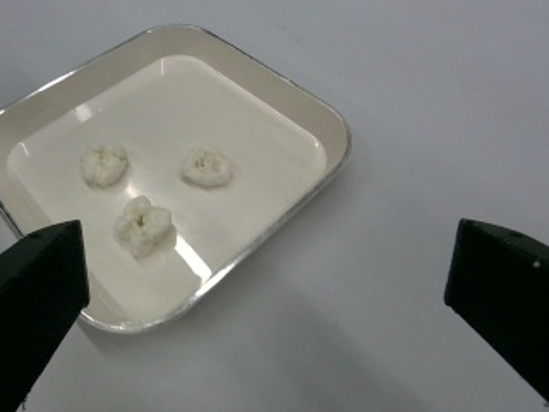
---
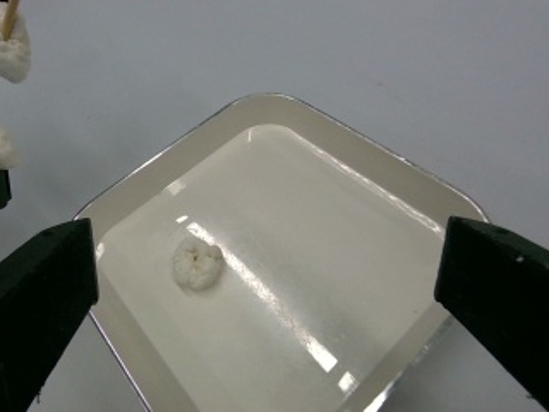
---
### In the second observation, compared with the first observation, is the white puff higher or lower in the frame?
Lower.

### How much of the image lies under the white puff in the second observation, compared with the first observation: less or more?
Less.

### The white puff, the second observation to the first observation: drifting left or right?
Left.

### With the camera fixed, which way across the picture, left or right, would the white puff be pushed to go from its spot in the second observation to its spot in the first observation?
Left.

